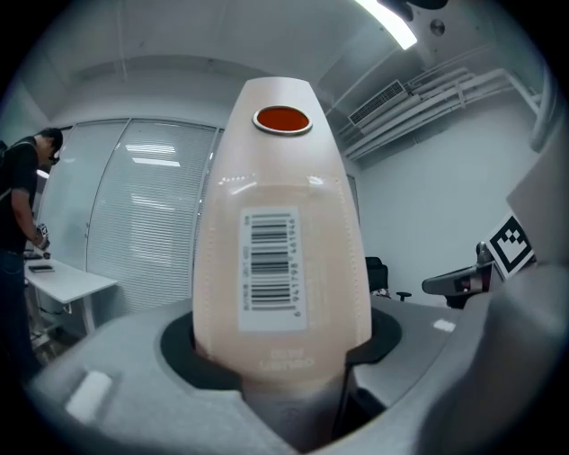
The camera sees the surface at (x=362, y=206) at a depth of two hundred fourteen centimetres.
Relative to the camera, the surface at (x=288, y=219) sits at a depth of seven centimetres.
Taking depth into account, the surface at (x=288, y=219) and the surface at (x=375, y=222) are two hundred thirty-nine centimetres apart.
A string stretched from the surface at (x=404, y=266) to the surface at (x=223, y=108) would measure three hundred eleven centimetres.
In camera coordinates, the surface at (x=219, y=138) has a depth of one hundred twenty-one centimetres.
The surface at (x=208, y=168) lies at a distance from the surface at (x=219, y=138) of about thirty-nine centimetres.
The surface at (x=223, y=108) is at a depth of one hundred twenty-three centimetres.
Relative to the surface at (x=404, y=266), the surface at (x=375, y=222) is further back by forty-seven centimetres.
